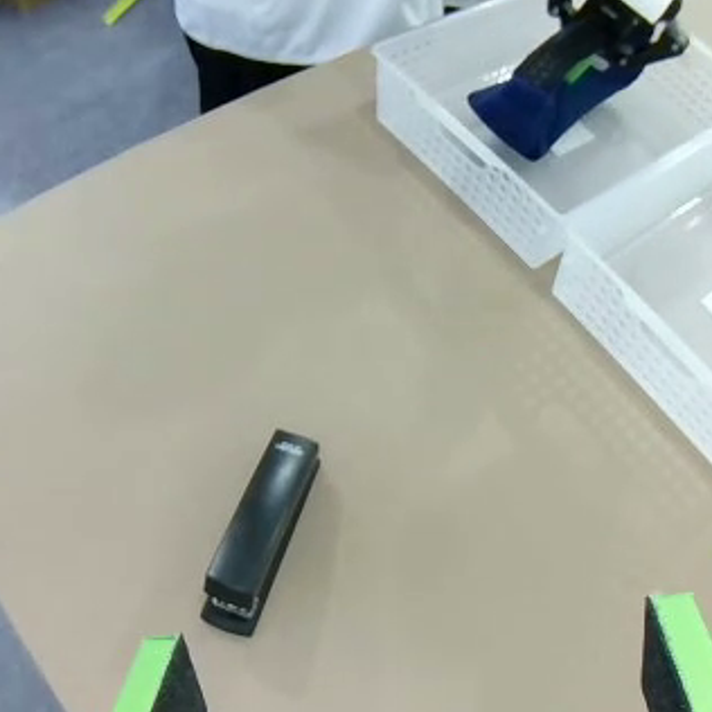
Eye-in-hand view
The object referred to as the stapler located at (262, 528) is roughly 11.9 cm long.
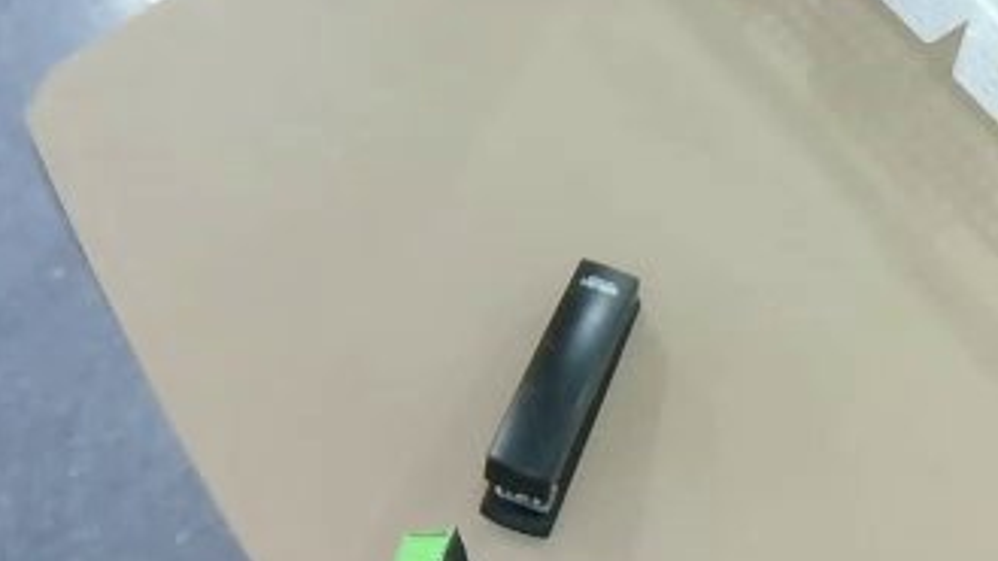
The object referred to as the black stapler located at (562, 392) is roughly 12.2 cm long.
